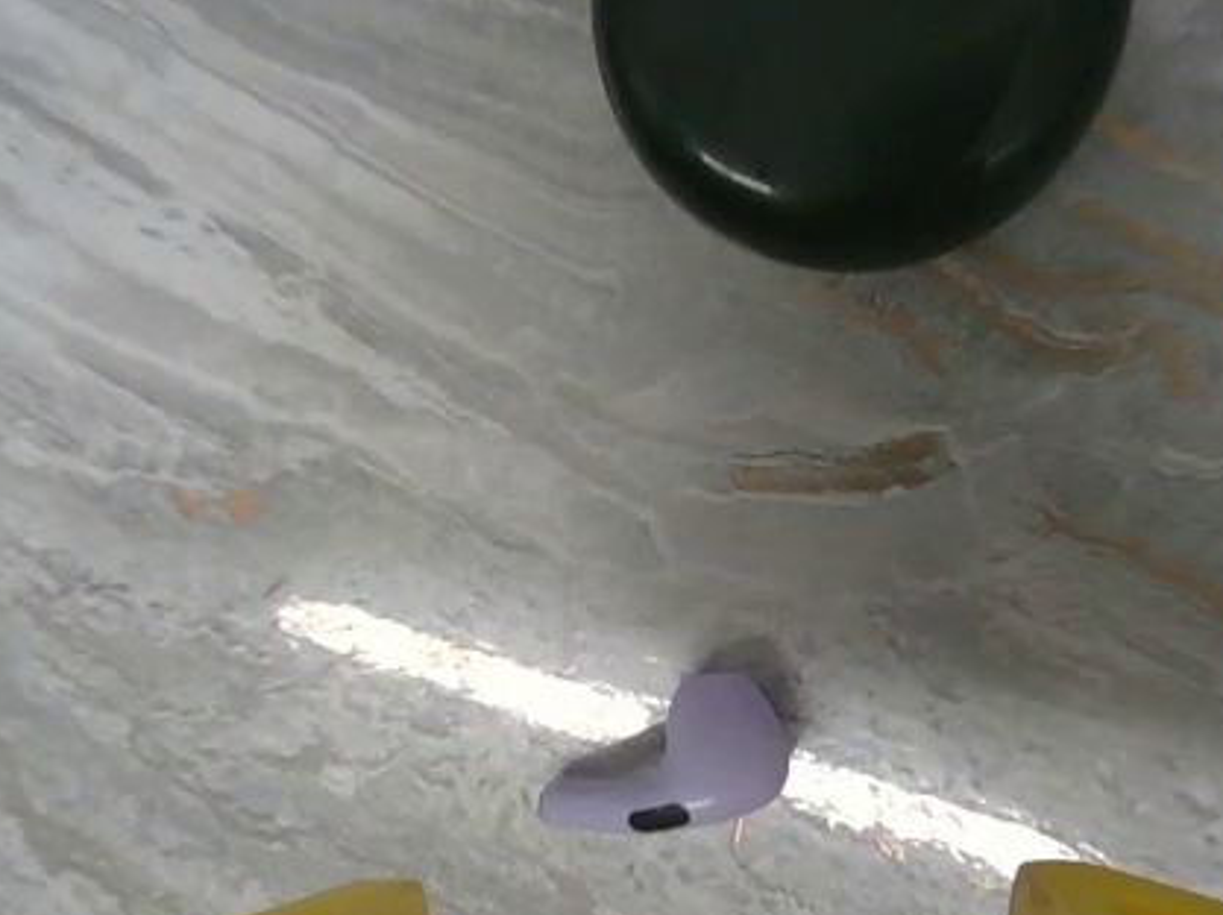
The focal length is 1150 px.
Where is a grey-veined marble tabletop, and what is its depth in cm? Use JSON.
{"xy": [121, 370], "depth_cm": 14.6}
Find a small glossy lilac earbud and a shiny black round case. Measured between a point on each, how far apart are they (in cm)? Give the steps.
Small glossy lilac earbud: at (678, 766), depth ≈ 12.7 cm
Shiny black round case: at (860, 10), depth ≈ 10.0 cm
Difference across the image ≈ 7.4 cm
Depth difference = 12.7 - 10.0 = 2.7 cm
Straight-line distance = sqrt(difference across the image^2 + depth difference^2) = sqrt(7.4^2 + 2.7^2) = 7.9 cm
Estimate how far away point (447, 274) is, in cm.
13.3
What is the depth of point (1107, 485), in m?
0.121
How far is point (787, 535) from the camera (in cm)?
13.0
